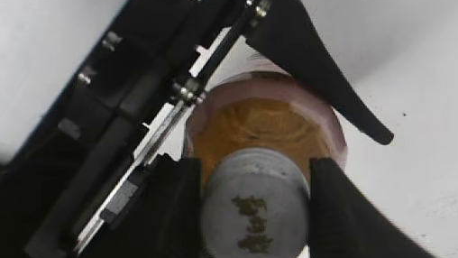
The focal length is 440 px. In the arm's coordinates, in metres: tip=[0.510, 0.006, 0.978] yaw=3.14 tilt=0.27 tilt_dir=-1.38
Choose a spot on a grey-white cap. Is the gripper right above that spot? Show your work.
Grey-white cap: at (255, 210)
Going straight down, the gripper lands at: (257, 193)
Gap right in the image ~ 0.000 m
Gap up in the image ~ 0.002 m
Image right, in the arm's axes = (cos(yaw), sin(yaw)) = (cos(3.14), sin(3.14)) = (-1.000, 0.002)
Image up, in the arm's axes = (-sin(yaw), cos(yaw)) = (-0.002, -1.000)
Move = gap right * image right + gap up * image up = 0.000 * (-1.000, 0.002) + 0.002 * (-0.002, -1.000) = (0.000, -0.002) m
New position = tip + move = (0.510, 0.006) + (0.000, -0.002) = (0.510, 0.004) m
Distance to move = sqrt(0.000**2 + (-0.002)**2) = 0.002 m
Lined up (within 0.02 m)? 0.002 < 0.02, so yes
